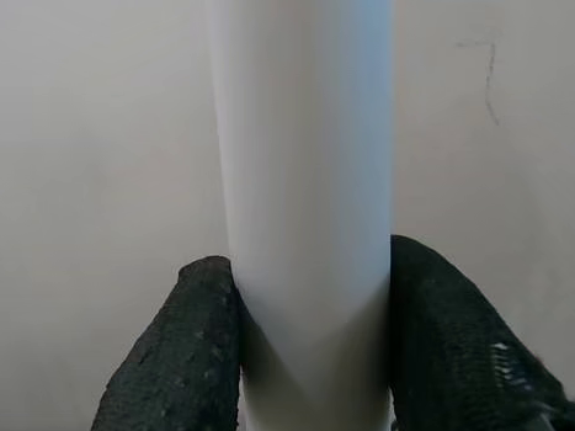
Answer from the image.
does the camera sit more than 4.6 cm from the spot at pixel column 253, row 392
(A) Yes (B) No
A
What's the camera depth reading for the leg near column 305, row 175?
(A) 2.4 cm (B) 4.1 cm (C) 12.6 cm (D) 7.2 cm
D
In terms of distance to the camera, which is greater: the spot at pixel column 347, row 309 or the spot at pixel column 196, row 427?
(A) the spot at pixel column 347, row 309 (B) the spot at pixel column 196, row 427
A
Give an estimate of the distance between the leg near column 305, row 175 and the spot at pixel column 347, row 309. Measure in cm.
2.2 cm
